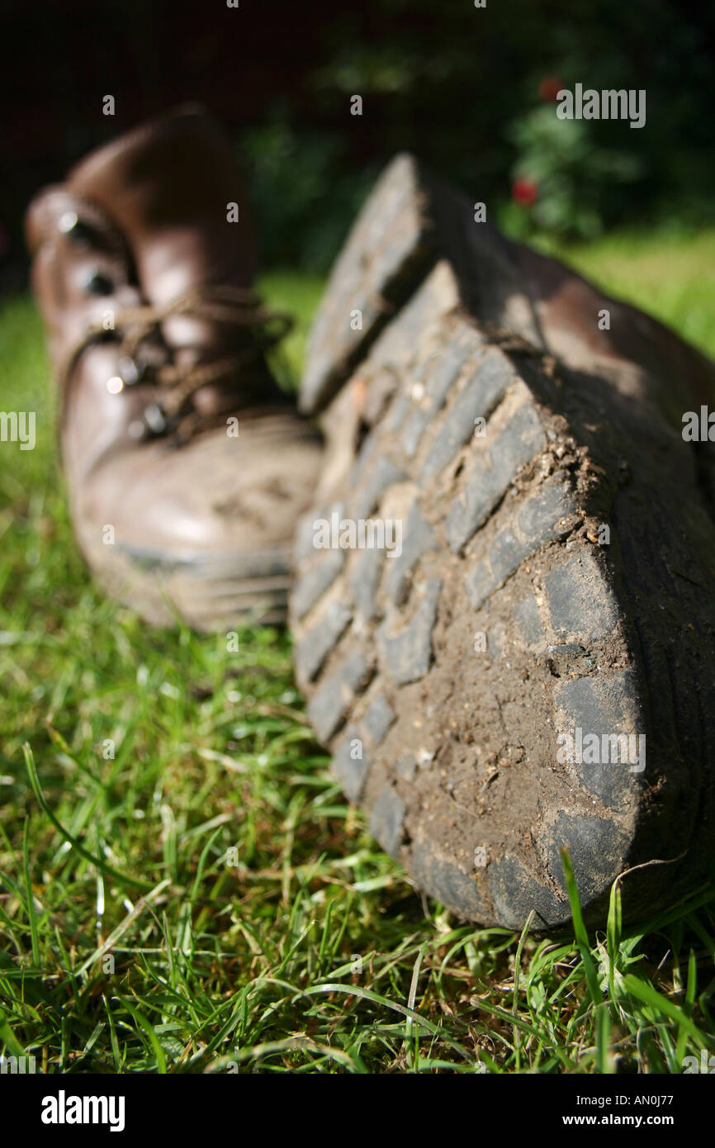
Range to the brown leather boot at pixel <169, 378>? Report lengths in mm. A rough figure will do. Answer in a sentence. It's roughly 536 mm from the lens.
